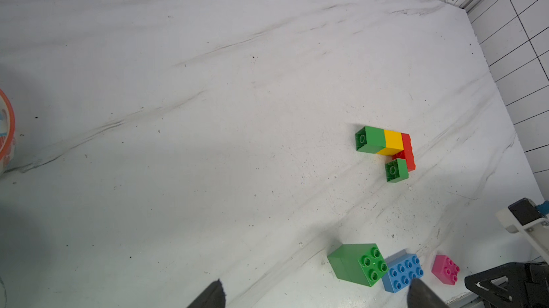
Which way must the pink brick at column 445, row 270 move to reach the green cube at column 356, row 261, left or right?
left

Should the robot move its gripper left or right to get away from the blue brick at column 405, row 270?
left

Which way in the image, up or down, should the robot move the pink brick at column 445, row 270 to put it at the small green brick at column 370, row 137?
up

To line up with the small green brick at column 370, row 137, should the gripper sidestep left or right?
right

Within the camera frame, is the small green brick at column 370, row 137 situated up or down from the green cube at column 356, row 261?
up

